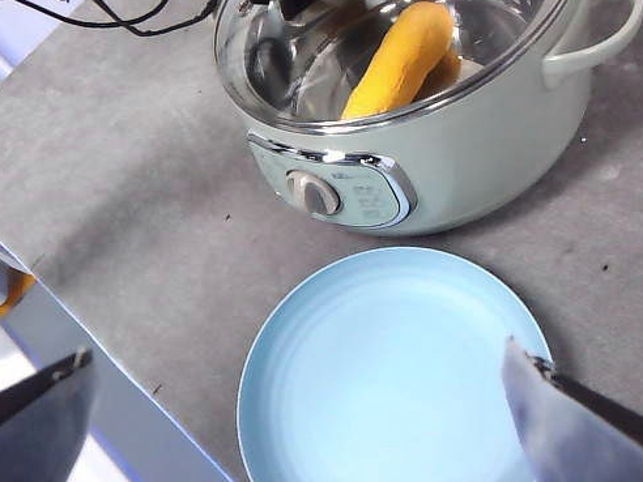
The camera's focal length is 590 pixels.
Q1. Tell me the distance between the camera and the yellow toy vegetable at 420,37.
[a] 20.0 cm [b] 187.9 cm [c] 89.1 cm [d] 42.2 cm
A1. d

